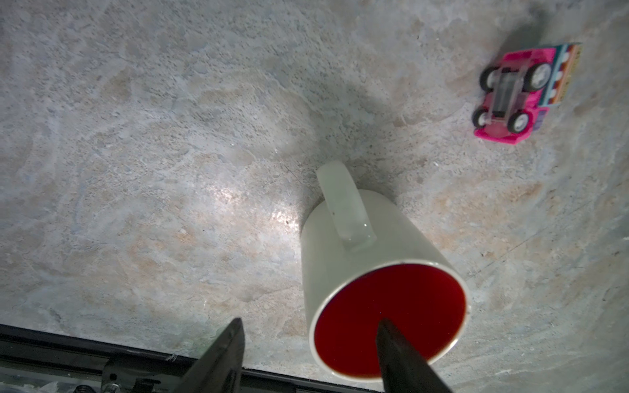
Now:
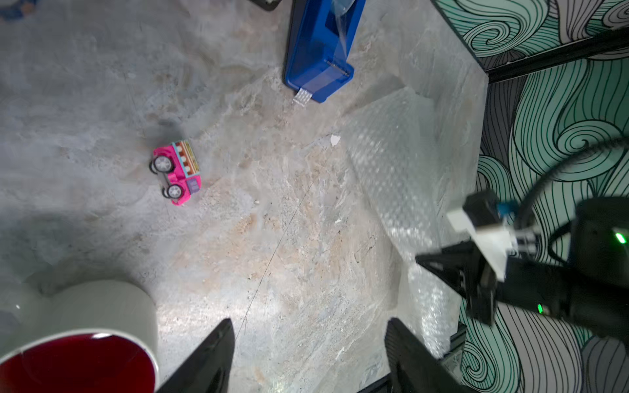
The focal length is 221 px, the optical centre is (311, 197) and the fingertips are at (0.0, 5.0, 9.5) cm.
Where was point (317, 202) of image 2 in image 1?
[625, 201]
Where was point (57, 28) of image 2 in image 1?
out of view
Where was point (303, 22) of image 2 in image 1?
out of view
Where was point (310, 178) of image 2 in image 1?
out of view
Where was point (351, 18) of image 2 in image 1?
out of view
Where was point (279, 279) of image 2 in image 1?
[507, 271]
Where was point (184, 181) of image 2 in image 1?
[537, 112]
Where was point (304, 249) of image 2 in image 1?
[558, 253]
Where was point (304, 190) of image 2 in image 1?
[623, 177]
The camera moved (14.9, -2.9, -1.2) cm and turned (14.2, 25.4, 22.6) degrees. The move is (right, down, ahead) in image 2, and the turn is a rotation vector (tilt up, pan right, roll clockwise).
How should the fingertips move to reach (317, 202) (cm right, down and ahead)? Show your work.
Match in image 1: (625, 201)
Lens distortion: small
Corrected for the turn = (625, 201) rotated by (-14.2, -25.4, -22.6) degrees = (430, 180)
Parallax in x = 430 - 317 = 113 px
Pixels from centre = 430 - 311 = 119 px
Depth = (focal length * move right - pixels from centre * move ahead) / parallax = (221 * 14.9 - 119 * (-1.2)) / 113 = (3292.9 - (-142.8)) / 113 = 3435.7 / 113 = 30.4 cm
Right of the camera = (x - centre x) * depth / focal length = (317 - 311) * 30.4 / 221 = 0.8 cm
Down from the camera = (y - centre y) * depth / focal length = (202 - 197) * 30.4 / 221 = 0.7 cm
From the fingertips = (right, down, depth) - fingertips = (0.8, 0.7, 30.4) - (0.0, 5.0, 9.5) = (0.8, -4.3, 20.9) cm
Would the fingertips close on that exact spot? no
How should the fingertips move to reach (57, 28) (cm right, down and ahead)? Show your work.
Match in image 1: out of view, so can't triangulate
Estimated depth: about 16.1 cm
Right of the camera: about -18.6 cm
Down from the camera: about -11.6 cm
From the fingertips = (right, down, depth) - fingertips = (-18.6, -11.6, 16.1) - (0.0, 5.0, 9.5) = (-18.6, -16.6, 6.6) cm
Would the fingertips close on that exact spot? no
